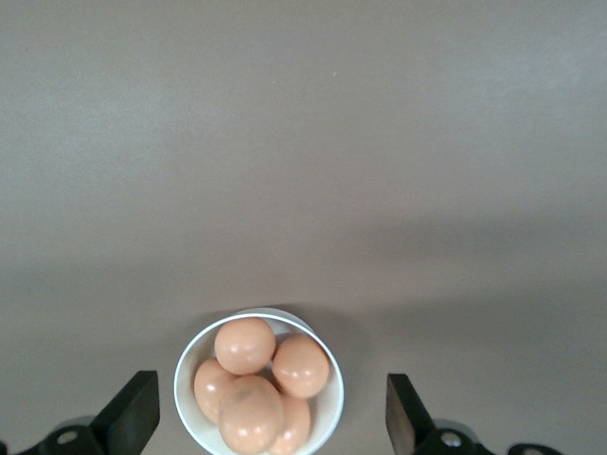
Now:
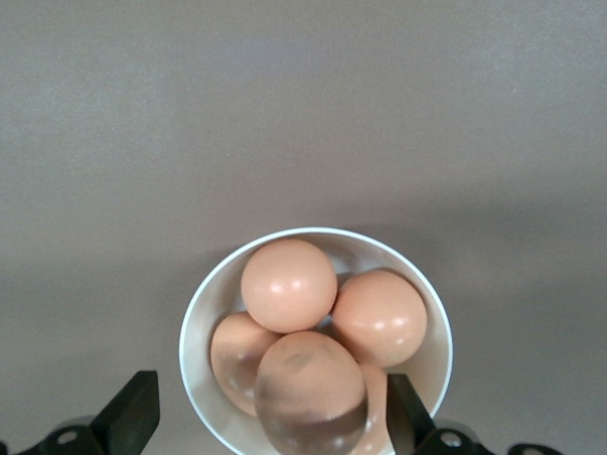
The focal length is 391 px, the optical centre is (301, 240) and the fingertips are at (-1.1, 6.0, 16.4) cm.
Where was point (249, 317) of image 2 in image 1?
[218, 363]
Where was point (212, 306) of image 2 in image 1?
[196, 354]
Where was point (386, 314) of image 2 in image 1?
[300, 368]
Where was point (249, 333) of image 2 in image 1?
[218, 373]
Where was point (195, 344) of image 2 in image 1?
[184, 378]
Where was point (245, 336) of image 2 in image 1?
[215, 375]
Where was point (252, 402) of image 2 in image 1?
[216, 416]
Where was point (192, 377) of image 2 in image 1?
[181, 399]
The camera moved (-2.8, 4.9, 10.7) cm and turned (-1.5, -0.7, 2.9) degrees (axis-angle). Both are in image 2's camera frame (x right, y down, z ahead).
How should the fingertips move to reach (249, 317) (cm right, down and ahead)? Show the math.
In image 1: (218, 363)
Lens distortion: small
With the camera's turn undone = (218, 363) rotated by (1.5, 0.7, -2.9) degrees = (230, 355)
Parallax in y = 355 - 317 = 38 px
Pixels from centre = 355 - 240 = 115 px
Depth = (focal length · move down - pixels from centre · move ahead) / parallax = (391 · 4.9 - 115 · 10.7) / 38 = (1915.9 - 1230.5) / 38 = 685.4 / 38 = 18.0 cm
Right of the camera = (x - centre x) · depth / focal length = (249 - 301) · 18.0 / 391 = -2.4 cm
Down from the camera = (y - centre y) · depth / focal length = (317 - 240) · 18.0 / 391 = 3.5 cm
From the fingertips = (right, down, depth) - fingertips = (-2.4, 3.5, 18.0) - (-1.1, 6.0, 16.4) = (-1.3, -2.5, 1.6) cm
Between the fingers? no
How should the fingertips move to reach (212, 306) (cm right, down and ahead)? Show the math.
In image 1: (196, 354)
Lens distortion: small
With the camera's turn undone = (196, 354) rotated by (1.5, 0.7, -2.9) degrees = (207, 348)
Parallax in y = 348 - 306 = 42 px
Pixels from centre = 348 - 240 = 108 px
Depth = (focal length · move down - pixels from centre · move ahead) / parallax = (391 · 4.9 - 108 · 10.7) / 42 = (1915.9 - 1155.6) / 42 = 760.3 / 42 = 18.1 cm
Right of the camera = (x - centre x) · depth / focal length = (212 - 301) · 18.1 / 391 = -4.1 cm
Down from the camera = (y - centre y) · depth / focal length = (306 - 240) · 18.1 / 391 = 3.1 cm
From the fingertips = (right, down, depth) - fingertips = (-4.1, 3.1, 18.1) - (-1.1, 6.0, 16.4) = (-3.0, -2.9, 1.7) cm
Between the fingers? no
